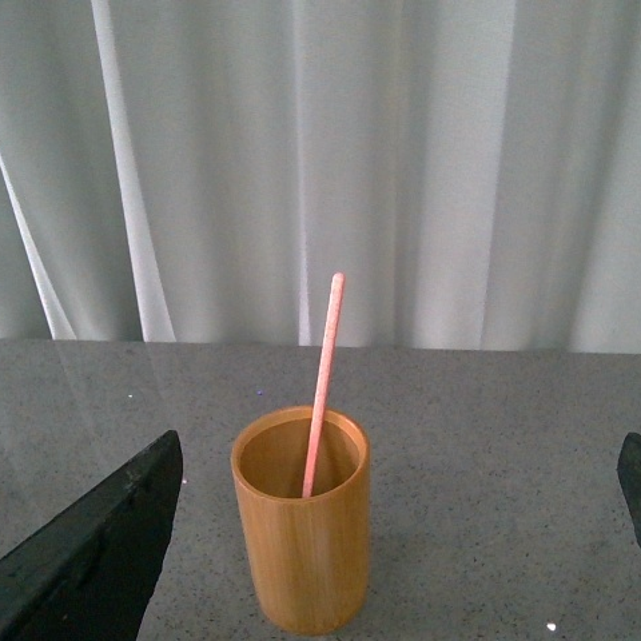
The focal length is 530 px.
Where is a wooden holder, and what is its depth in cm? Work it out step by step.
Position in the image: (309, 544)
Opposite edges: (242, 520), (367, 520)
Span in the image = 367 − 242 = 125 px
Physical span ≈ 7.5 cm
Depth = focal length × physical span ÷ span in the image = 530 × 7.5 ÷ 125 = 31.8 cm
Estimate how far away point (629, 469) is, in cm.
9.7
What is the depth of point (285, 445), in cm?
35.4
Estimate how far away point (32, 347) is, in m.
0.667
